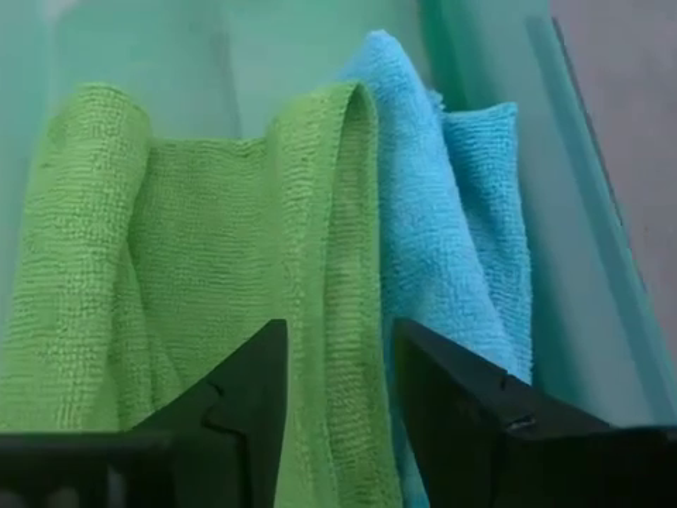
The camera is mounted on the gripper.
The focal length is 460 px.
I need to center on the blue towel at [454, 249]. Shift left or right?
Right, no doubt.
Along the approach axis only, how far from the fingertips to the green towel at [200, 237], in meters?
0.059 m from the fingertips.
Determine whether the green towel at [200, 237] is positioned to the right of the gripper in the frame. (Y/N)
N
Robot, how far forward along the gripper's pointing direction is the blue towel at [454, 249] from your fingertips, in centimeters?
Roughly 2.2 cm.
